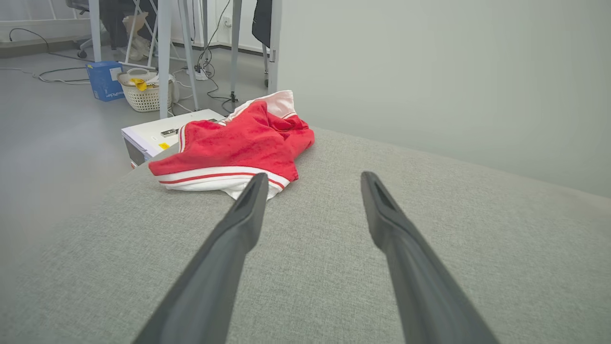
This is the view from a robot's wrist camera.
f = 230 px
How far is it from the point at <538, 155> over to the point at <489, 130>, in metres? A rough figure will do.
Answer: 0.14 m
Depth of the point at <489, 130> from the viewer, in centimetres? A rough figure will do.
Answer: 56 cm
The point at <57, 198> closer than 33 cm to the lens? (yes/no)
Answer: no
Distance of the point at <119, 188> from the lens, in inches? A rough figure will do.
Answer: 10 in
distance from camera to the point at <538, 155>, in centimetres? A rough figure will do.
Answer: 55 cm
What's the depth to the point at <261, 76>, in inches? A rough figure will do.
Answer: 75 in
